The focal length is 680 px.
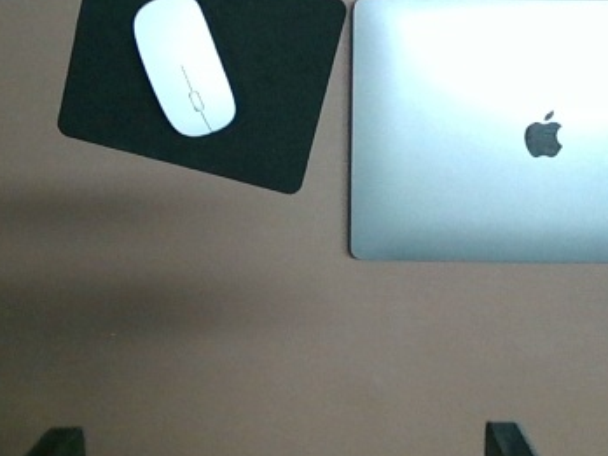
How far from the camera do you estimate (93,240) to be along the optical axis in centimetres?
57.3

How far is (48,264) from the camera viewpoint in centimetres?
58.0

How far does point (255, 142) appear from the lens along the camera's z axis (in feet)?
1.797

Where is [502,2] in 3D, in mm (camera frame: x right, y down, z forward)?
(155, -176, 512)

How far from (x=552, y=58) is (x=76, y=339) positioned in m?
0.459

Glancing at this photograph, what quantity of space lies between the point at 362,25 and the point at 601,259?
0.273 metres

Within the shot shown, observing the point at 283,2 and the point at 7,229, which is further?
the point at 7,229

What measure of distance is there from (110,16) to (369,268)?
291mm

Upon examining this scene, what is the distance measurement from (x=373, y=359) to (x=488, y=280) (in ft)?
0.386

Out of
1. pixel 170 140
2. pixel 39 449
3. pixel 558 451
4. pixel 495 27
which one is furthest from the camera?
pixel 558 451

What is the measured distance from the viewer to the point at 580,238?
0.546 m

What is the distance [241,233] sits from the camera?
565mm

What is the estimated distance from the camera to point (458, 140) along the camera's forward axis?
0.535 m

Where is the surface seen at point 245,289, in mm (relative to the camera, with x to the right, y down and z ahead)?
(-48, 50, 575)

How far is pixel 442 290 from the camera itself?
0.565m

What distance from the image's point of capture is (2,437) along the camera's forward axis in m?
0.616

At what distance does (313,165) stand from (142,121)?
0.469 feet

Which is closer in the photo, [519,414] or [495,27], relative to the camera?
[495,27]

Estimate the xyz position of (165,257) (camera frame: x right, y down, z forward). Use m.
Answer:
(-0.115, 0.024, 0.573)

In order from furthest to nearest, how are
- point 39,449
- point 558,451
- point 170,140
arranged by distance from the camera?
point 558,451
point 170,140
point 39,449

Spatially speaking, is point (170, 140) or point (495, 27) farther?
point (170, 140)

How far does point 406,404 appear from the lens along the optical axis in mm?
588

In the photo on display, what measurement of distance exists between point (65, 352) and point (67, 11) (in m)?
0.285
